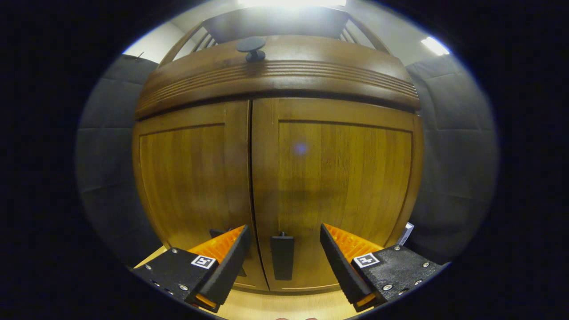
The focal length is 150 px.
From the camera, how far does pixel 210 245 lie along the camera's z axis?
0.334 feet
